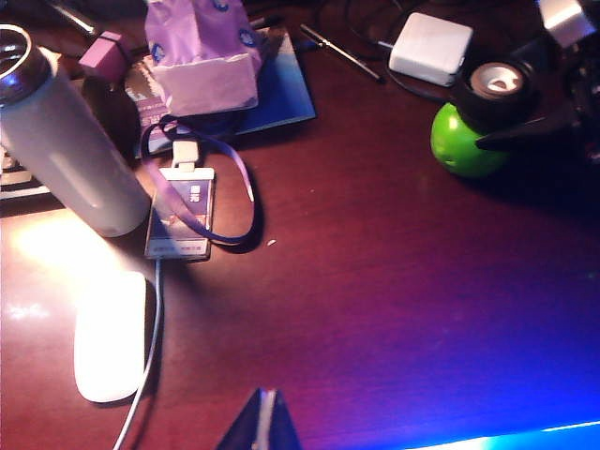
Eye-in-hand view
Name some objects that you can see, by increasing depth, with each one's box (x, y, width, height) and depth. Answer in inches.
- gray tumbler bottle: [0, 24, 150, 213], 11.4 in
- white computer mouse: [74, 272, 72, 130], 14.3 in
- green ball: [430, 103, 79, 75], 15.7 in
- purple tissue pack: [145, 0, 117, 116], 16.4 in
- id card badge: [144, 168, 71, 92], 16.6 in
- white power adapter: [389, 13, 83, 73], 19.4 in
- blue booklet: [125, 27, 191, 126], 19.6 in
- black pen: [300, 23, 84, 59], 21.4 in
- black pen: [249, 15, 33, 15], 22.1 in

